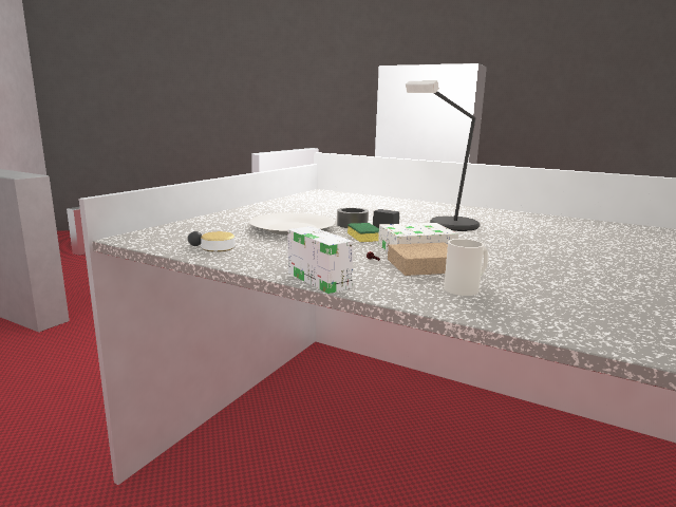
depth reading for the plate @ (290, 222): 1.57 m
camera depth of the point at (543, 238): 1.47 m
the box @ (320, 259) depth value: 0.98 m
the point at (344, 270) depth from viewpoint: 0.99 m
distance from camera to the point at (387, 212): 1.47 m
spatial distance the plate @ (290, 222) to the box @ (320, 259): 0.62 m
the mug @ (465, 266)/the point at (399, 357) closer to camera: the mug @ (465, 266)
